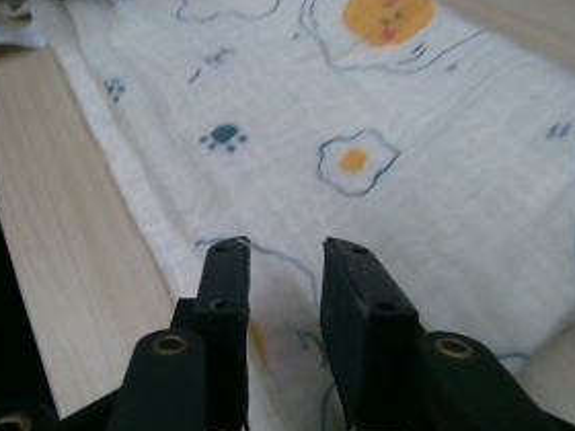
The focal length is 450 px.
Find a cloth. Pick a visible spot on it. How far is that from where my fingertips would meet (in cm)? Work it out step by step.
Where the fingertips would meet: pixel (277, 266), depth: about 11.2 cm
Cloth: pixel (307, 118), depth: about 17.7 cm
Ahead = object depth - fingertip depth = 17.7 - 11.2 = 6.5 cm
Right of the fingertips: about 1.7 cm
Down from the fingertips: about -5.5 cm
Total distance = sqrt(ahead^2 + right^2 + down^2) = sqrt(6.5^2 + 1.7^2 + (-5.5)^2) = 8.7 cm
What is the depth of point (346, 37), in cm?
20.0
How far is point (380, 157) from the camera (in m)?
0.16
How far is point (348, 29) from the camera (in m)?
0.20
